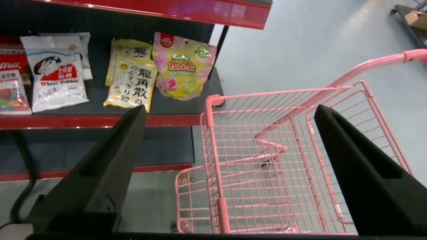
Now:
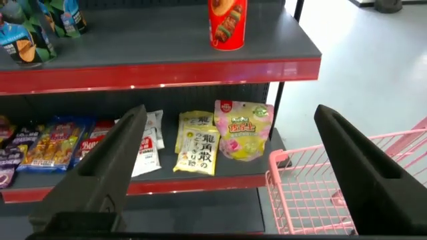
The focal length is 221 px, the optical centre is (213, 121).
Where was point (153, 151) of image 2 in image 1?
[78, 82]
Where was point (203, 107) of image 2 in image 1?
[140, 36]
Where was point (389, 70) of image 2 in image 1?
[323, 25]
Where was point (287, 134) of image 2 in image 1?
[226, 74]
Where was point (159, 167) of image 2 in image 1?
[86, 100]
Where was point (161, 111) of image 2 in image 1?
[87, 34]
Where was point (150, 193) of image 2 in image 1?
[77, 127]
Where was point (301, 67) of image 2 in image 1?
[249, 12]
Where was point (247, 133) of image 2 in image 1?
[186, 72]
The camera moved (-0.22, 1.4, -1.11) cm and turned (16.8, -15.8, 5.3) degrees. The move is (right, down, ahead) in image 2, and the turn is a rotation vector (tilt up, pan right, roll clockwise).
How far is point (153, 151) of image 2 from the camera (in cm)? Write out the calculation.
Same point in image 1: (78, 82)
Lens distortion: small
With the camera's turn undone = (78, 82) rotated by (-16.8, 15.8, -5.3) degrees = (152, 157)
Disparity in y = 157 − 151 = 6 px, too small to triangulate
Depth ≈ 71.5 cm
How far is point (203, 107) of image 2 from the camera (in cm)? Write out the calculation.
Same point in image 1: (140, 36)
Lens distortion: small
With the camera's turn undone = (140, 36) rotated by (-16.8, 15.8, -5.3) degrees = (202, 111)
Disparity in y = 111 − 107 = 4 px, too small to triangulate
Depth ≈ 85.5 cm
